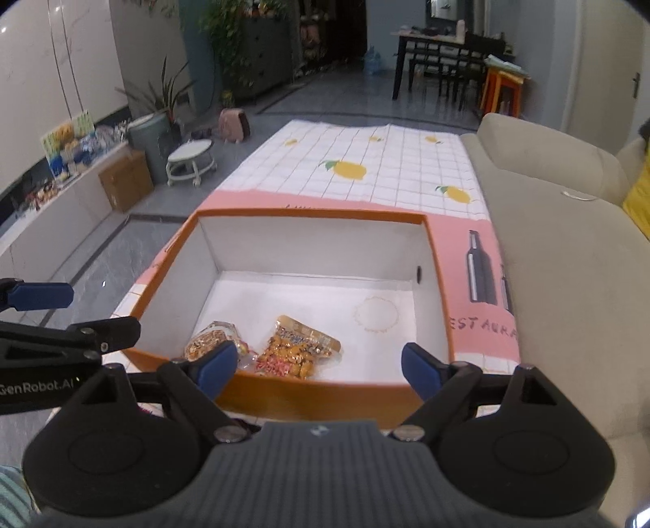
How far are point x=434, y=27 and the beige sofa at x=569, y=252 from each other? Report lengths in meters. Just the number.
4.83
What depth would a depth sensor at the camera report for the beige sofa at x=569, y=252? Report lengths in meters. Just the number.
0.44
Tell me how far it is between the orange box at x=309, y=214 and point x=357, y=21. Report lengths in meters. Just the number.
5.50
Tell me the distance between the camera and the orange box at x=309, y=214. Report lengths in meters. Just the number.
0.35
Please determine whether point x=373, y=198 is closer to the camera than point x=193, y=44. Return a boolean.
true
Based on this photo, what's the distance between point x=326, y=126 and point x=373, y=198? Report lengths in meters. Just the number.
0.46
Depth-wise, how much farther is point x=208, y=69 than point x=326, y=126? Report lengths in meters. Just the number.
1.30
I want to know how far point x=459, y=69 is from the camera. Report lengths in meters. Just the number.
2.50
